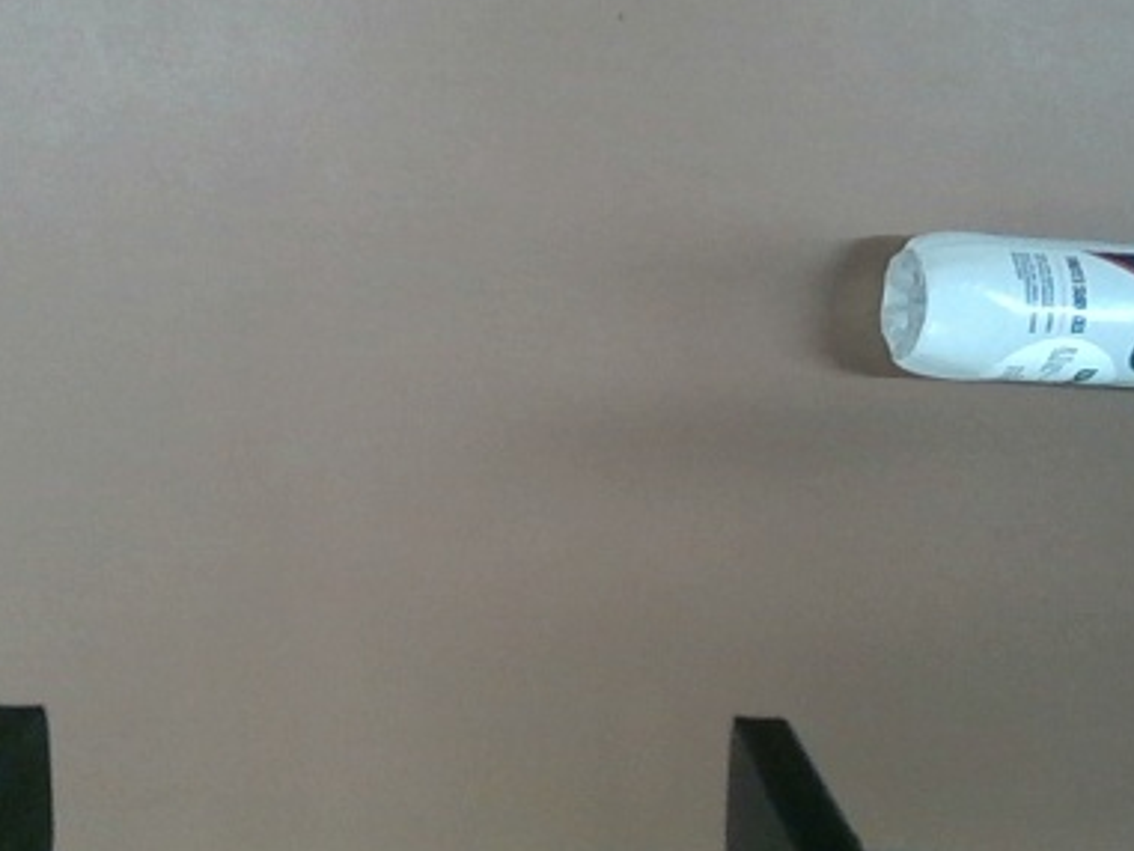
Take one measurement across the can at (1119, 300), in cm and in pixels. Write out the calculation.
True size ≈ 6.9 cm
Opposite edges: (1115, 389), (1122, 252)
Size in pixels = √((1122 - 1115)² + (389 - 252)²) = 137 px
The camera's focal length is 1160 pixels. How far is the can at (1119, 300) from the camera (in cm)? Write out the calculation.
Depth = focal length · true size / size in pixels = 1160 · 6.9 / 137 = 58.4 cm
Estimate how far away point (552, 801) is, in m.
0.681
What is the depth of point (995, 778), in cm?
68.5
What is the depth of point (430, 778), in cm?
67.6
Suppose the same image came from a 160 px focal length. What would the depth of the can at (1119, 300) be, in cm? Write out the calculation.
Depth = focal length · true size / size in pixels = 160 · 6.9 / 137 = 8.1 cm
